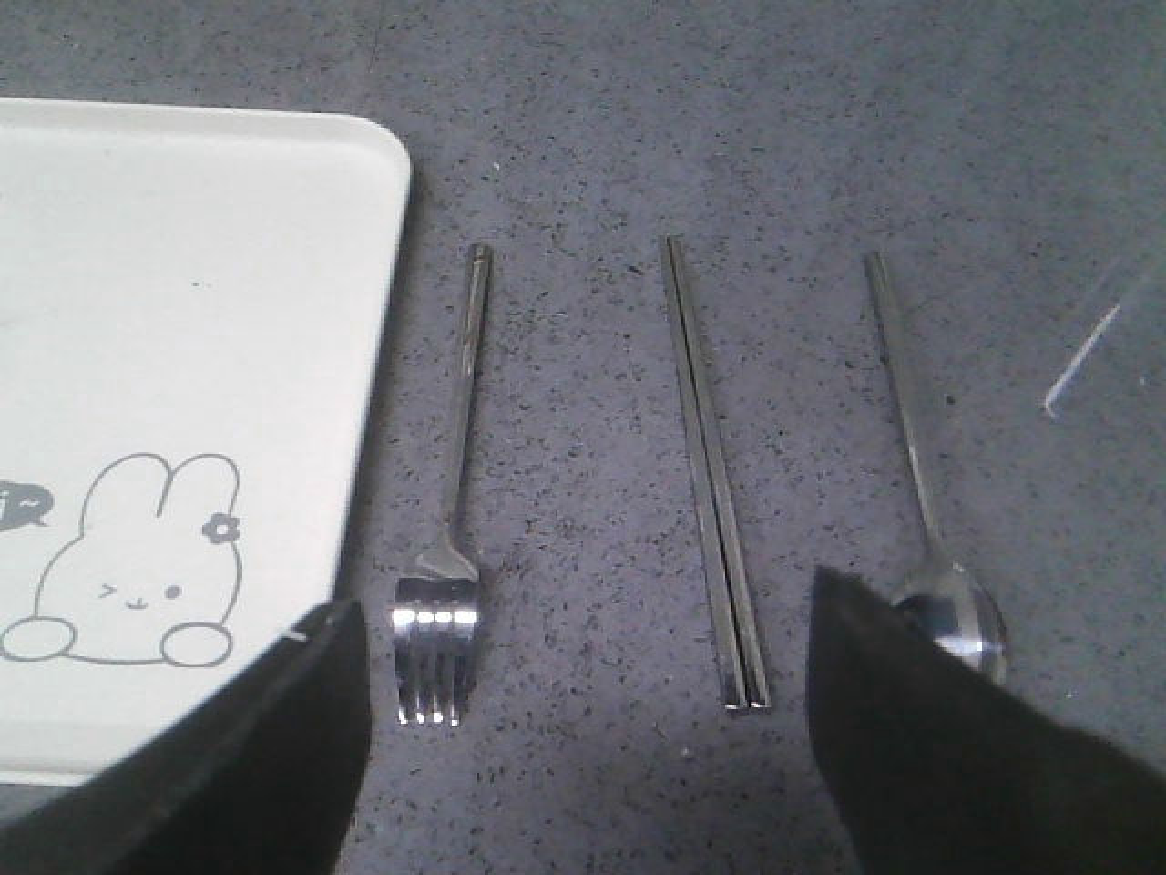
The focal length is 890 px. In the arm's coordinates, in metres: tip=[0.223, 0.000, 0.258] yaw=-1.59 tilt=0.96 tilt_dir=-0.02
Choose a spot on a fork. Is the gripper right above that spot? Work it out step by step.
Fork: pixel (449, 493)
Spot straight below the gripper: (608, 855)
Error right in the image ≈ -0.049 m
Error up in the image ≈ 0.108 m
Image right, in the arm's axes = (cos(yaw), sin(yaw)) = (cos(-1.59), sin(-1.59)) = (-0.019, -1.000)
Image up, in the arm's axes = (-sin(yaw), cos(yaw)) = (1.000, -0.019)
Move = error right × image right + error up × image up = -0.049 × (-0.019, -1.000) + 0.108 × (1.000, -0.019) = (0.109, 0.047) m
Goal = tip + move = (0.223, 0.000) + (0.109, 0.047) = (0.332, 0.047) m
Length of the move = √(0.109² + 0.047²) = 0.119 m
Lined up (within 0.02 m)? 0.119 ≥ 0.02, so no
